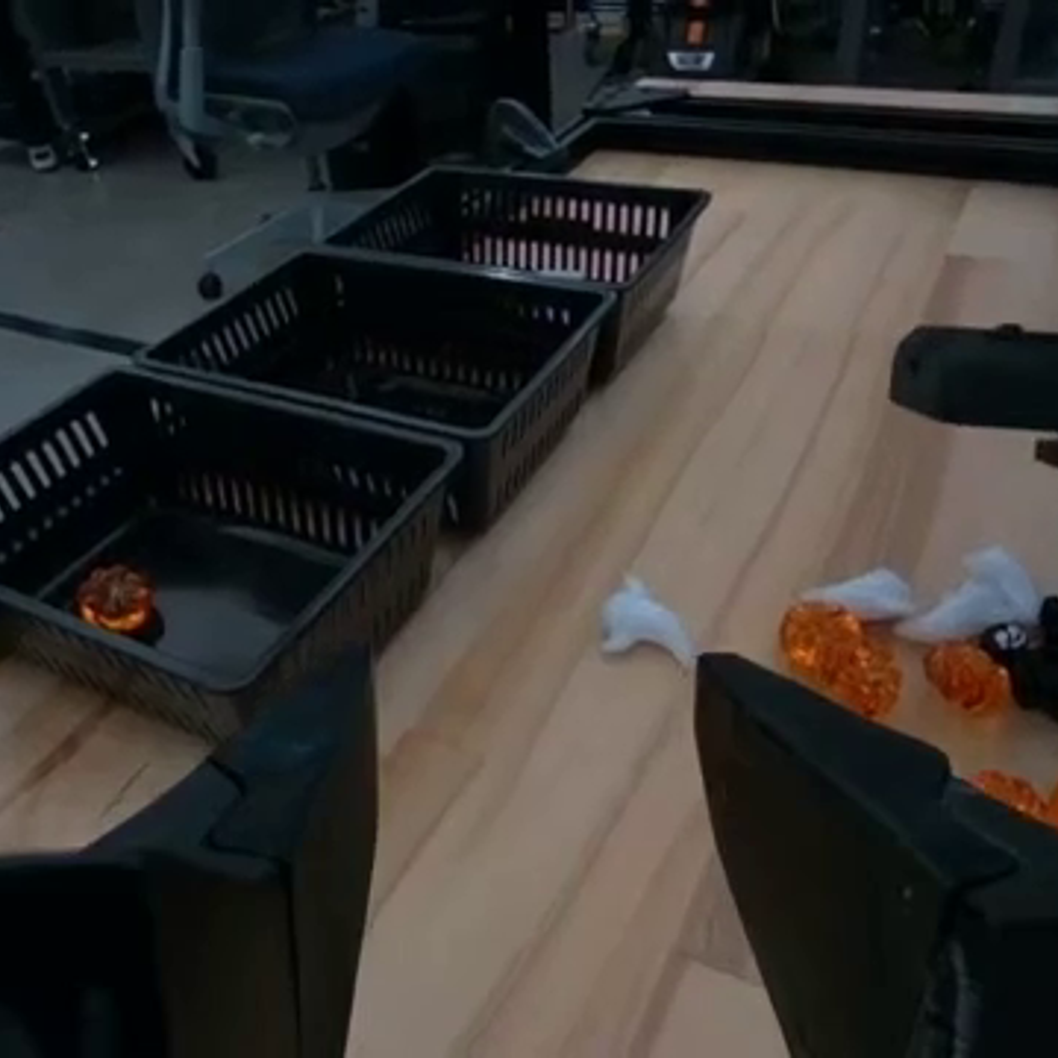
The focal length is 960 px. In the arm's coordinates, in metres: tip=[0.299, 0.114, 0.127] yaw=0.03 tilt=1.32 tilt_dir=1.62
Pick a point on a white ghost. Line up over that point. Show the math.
White ghost: at (639, 621)
Where the gripper would land: below the picture
Error right in the picture ≈ 0.024 m
Error up in the picture ≈ 0.145 m
Picture right, in the arm's axes = (cos(yaw), sin(yaw)) = (cos(0.03), sin(0.03)) = (1.000, 0.030)
Picture up, in the arm's axes = (-sin(yaw), cos(yaw)) = (-0.030, 1.000)
Move = error right × picture right + error up × picture up = 0.024 × (1.000, 0.030) + 0.145 × (-0.030, 1.000) = (0.020, 0.146) m
Goal = tip + move = (0.299, 0.114) + (0.020, 0.146) = (0.319, 0.260) m
Length of the move = √(0.020² + 0.146²) = 0.147 m
Lined up already (within 0.02 m)? 0.147 ≥ 0.02, so no
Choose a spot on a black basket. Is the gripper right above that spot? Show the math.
Black basket: at (265, 501)
Where the gripper would land: below the picture
Error right in the picture ≈ -0.103 m
Error up in the picture ≈ 0.213 m
Picture right, in the arm's axes = (cos(yaw), sin(yaw)) = (cos(0.03), sin(0.03)) = (1.000, 0.030)
Picture up, in the arm's axes = (-sin(yaw), cos(yaw)) = (-0.030, 1.000)
Move = error right × picture right + error up × picture up = -0.103 × (1.000, 0.030) + 0.213 × (-0.030, 1.000) = (-0.109, 0.210) m
Goal = tip + move = (0.299, 0.114) + (-0.109, 0.210) = (0.190, 0.324) m
Length of the move = √((-0.109)² + 0.210²) = 0.237 m
Lined up (within 0.02 m)? 0.237 ≥ 0.02, so no
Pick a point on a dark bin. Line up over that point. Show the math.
Dark bin: at (592, 233)
Where the gripper would land: below the picture
Error right in the picture ≈ 0.030 m
Error up in the picture ≈ 0.389 m
Picture right, in the arm's axes = (cos(yaw), sin(yaw)) = (cos(0.03), sin(0.03)) = (1.000, 0.030)
Picture up, in the arm's axes = (-sin(yaw), cos(yaw)) = (-0.030, 1.000)
Move = error right × picture right + error up × picture up = 0.030 × (1.000, 0.030) + 0.389 × (-0.030, 1.000) = (0.018, 0.390) m
Goal = tip + move = (0.299, 0.114) + (0.018, 0.390) = (0.317, 0.504) m
Length of the move = √(0.018² + 0.390²) = 0.390 m
Lined up already (within 0.02 m)? 0.390 ≥ 0.02, so no
